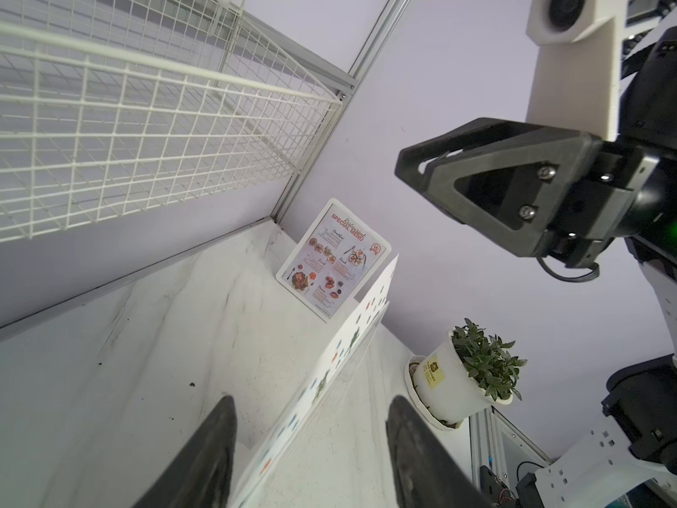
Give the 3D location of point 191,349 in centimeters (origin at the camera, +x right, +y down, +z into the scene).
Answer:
(-23.3, 14.0, 43.2)

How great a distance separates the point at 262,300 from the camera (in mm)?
588

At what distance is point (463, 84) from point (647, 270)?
1.672 feet

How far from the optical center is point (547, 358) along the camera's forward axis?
0.748m

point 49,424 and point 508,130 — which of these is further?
point 49,424

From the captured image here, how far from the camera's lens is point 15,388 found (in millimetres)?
287

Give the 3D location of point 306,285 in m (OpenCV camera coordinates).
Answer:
(-0.077, 0.067, 0.651)

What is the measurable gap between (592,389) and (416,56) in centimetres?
84.1

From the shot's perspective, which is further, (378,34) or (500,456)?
(500,456)

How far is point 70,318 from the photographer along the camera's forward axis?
0.360 m

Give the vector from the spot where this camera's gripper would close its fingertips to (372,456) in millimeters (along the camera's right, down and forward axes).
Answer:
(63, 280, 408)

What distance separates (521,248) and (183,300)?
0.489 meters

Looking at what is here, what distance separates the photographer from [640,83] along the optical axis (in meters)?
0.200

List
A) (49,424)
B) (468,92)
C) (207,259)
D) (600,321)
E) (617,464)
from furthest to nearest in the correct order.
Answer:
(600,321)
(468,92)
(207,259)
(617,464)
(49,424)

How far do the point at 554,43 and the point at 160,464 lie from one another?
1.643 ft

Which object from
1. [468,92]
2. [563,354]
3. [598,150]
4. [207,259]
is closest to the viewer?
[598,150]

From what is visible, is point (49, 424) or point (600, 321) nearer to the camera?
point (49, 424)

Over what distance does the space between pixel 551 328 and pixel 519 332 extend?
6.7 cm

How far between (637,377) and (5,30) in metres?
0.585

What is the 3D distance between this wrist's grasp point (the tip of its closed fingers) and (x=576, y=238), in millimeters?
173

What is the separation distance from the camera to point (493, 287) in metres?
0.737

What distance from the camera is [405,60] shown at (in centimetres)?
64.9

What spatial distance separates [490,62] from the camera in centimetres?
60.3

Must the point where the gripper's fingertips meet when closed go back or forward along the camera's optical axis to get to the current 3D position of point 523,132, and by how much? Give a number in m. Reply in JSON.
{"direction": "forward", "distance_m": 0.082}

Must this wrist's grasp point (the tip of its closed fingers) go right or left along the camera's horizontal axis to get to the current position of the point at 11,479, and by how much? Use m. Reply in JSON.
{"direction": "left", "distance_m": 0.304}

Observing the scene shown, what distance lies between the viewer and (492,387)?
56.2cm

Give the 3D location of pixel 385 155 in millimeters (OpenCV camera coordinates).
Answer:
(114, -232, 725)
